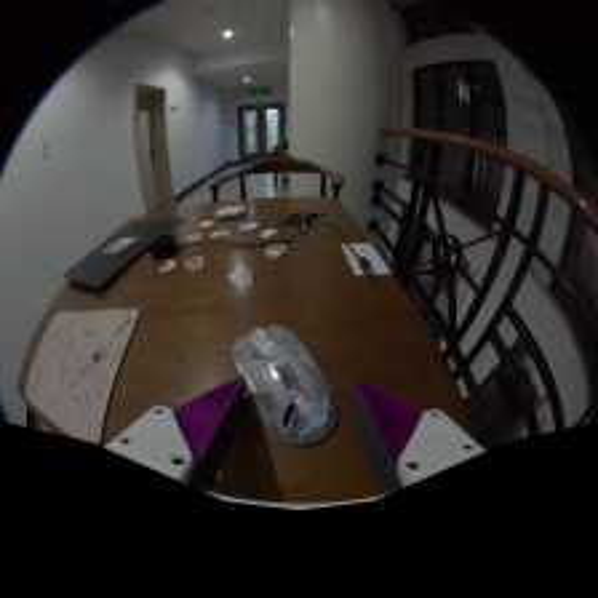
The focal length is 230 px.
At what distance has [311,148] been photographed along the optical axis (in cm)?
133.4

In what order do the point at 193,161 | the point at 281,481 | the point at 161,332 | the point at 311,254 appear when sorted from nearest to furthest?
the point at 281,481 → the point at 161,332 → the point at 311,254 → the point at 193,161

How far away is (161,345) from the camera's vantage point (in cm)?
23.3

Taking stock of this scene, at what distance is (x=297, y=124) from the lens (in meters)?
1.302

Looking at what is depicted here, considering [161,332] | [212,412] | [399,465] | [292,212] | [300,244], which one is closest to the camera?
[399,465]

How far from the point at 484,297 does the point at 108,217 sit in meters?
2.918

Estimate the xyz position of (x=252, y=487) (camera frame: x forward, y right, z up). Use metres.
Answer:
(0.130, -0.036, -0.144)

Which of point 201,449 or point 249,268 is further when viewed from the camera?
point 249,268

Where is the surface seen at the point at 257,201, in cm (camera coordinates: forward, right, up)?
(62.8, -12.1, 27.9)

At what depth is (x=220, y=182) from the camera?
3.039 feet

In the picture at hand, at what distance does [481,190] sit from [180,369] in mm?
4650

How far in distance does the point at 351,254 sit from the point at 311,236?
0.319 feet

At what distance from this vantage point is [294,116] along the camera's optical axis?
50.40 inches

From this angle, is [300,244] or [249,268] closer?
[249,268]

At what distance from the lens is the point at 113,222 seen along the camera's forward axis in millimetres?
1780

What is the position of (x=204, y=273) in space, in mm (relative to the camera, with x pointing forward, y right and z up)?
(344, -149, 38)

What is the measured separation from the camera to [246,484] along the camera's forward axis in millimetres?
131

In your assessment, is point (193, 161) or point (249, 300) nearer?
point (249, 300)

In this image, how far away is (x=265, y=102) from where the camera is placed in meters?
4.705

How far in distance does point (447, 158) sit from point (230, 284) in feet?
18.542

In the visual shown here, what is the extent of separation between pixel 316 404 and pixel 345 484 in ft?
0.243

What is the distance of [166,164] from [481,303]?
3.976m

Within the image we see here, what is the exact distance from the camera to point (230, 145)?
5.517 meters
